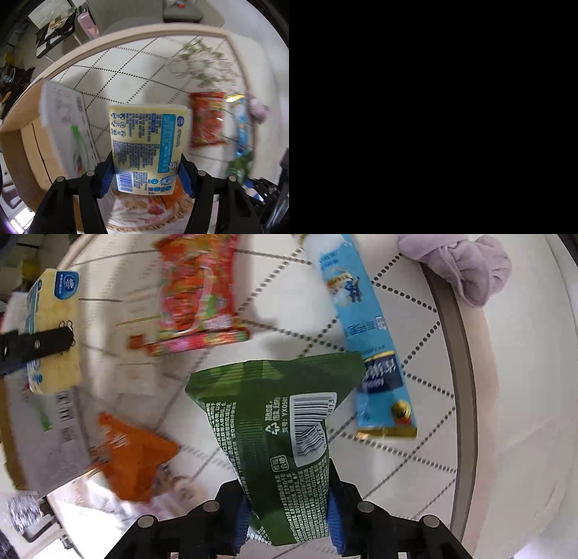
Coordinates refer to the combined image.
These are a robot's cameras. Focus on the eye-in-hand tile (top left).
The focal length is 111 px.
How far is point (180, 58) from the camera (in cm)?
18.3
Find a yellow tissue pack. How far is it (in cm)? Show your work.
Position in the image: (144, 149)
Endpoints: (111, 149), (181, 150)
Size in pixels = √((181 − 111)² + (150 − 149)²) = 70 px
Actual size ≈ 6.0 cm
Distance = focal length × actual size ÷ size in pixels = 111 × 6.0 ÷ 70 = 9.5 cm
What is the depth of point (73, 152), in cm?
12.4
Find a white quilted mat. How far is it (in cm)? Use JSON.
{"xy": [127, 85], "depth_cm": 18.6}
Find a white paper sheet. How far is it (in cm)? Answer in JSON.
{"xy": [61, 115], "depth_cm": 11.6}
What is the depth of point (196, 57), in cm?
18.2
